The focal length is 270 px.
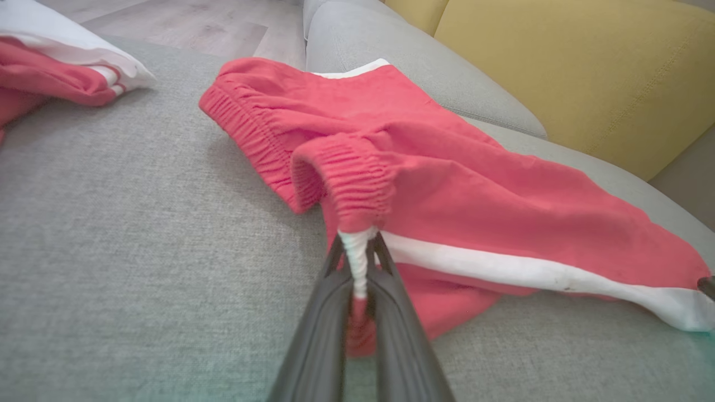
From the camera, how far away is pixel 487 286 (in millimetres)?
134

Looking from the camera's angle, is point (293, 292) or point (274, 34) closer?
point (293, 292)

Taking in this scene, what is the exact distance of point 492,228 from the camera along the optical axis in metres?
0.14

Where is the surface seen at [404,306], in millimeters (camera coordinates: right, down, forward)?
(12, 24, 70)

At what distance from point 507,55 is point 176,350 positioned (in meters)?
1.13

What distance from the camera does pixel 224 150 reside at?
0.526 feet

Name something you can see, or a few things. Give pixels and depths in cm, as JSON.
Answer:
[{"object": "waistband", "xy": [357, 262], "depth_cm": 8.2}, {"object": "yellow cushion", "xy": [559, 72], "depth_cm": 70.8}, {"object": "garment", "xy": [447, 195], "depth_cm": 13.1}]

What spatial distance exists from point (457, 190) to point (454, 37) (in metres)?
1.40

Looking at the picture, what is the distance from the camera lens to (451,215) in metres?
0.13

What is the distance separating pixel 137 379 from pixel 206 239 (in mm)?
55

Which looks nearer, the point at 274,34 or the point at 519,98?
the point at 519,98

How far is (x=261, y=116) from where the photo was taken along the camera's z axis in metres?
0.14

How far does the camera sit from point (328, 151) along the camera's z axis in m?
0.09

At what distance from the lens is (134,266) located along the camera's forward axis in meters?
0.10

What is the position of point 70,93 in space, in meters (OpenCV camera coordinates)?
(-0.154, -0.064, 0.137)

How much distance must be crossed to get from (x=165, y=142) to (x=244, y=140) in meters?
0.05

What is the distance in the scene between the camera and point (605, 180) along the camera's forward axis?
360mm

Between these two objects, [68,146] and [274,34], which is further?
[274,34]
